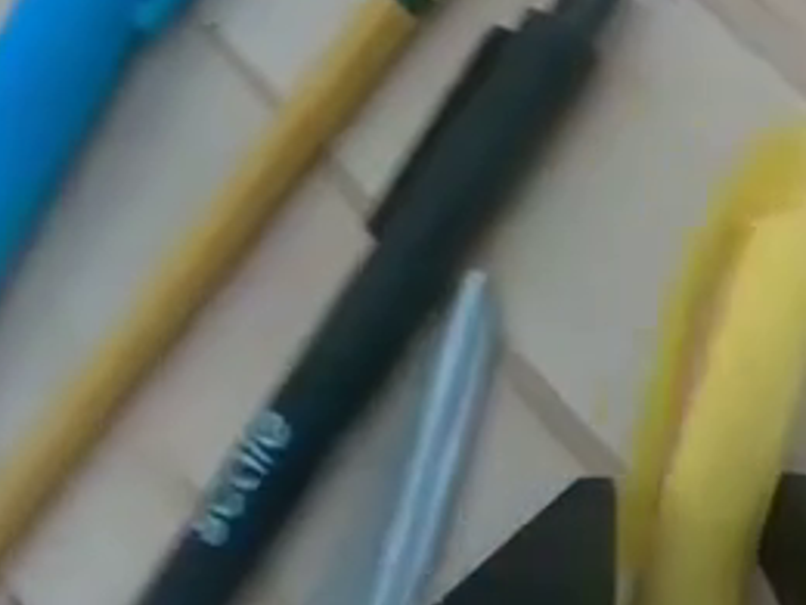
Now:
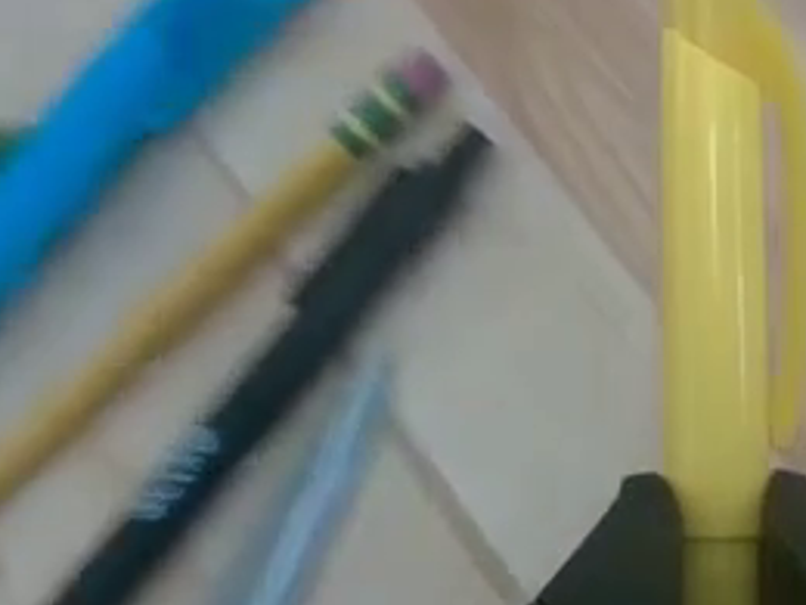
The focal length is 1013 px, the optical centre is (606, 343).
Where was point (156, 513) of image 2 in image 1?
[219, 534]
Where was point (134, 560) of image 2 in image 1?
[204, 597]
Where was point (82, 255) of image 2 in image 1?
[82, 207]
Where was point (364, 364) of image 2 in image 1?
[460, 307]
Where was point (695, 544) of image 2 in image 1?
on the gripper
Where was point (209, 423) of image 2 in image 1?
[275, 405]
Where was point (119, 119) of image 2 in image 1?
[99, 13]
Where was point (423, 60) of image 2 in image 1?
out of view
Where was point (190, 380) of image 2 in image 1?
[240, 347]
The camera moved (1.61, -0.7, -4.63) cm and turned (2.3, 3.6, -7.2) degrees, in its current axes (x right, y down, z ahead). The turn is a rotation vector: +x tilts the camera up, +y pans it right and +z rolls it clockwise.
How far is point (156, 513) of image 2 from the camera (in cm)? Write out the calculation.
Match in image 1: (219, 534)
Lens distortion: small
Without the rotation = (219, 534) rotated by (-2.3, -3.6, 7.2) degrees = (117, 526)
Parallax in x = 117 − 156 = -39 px
Pixels from centre = 117 − 606 = -489 px
Depth = (focal length × move right − pixels from centre × move ahead) ÷ parallax = (1013 × 1.61 − (-489) × (-4.63)) ÷ (-39) = (1630.93 − 2264.07) ÷ (-39) = -633.14 ÷ (-39) = 16.2 cm
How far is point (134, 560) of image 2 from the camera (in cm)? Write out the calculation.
Match in image 1: (204, 597)
Lens distortion: small
Without the rotation = (204, 597) rotated by (-2.3, -3.6, 7.2) degrees = (91, 590)
Parallax in x = 91 − 134 = -43 px
Pixels from centre = 91 − 606 = -515 px
Depth = (focal length × move right − pixels from centre × move ahead) ÷ parallax = (1013 × 1.61 − (-515) × (-4.63)) ÷ (-43) = (1630.93 − 2384.45) ÷ (-43) = -753.52 ÷ (-43) = 17.5 cm
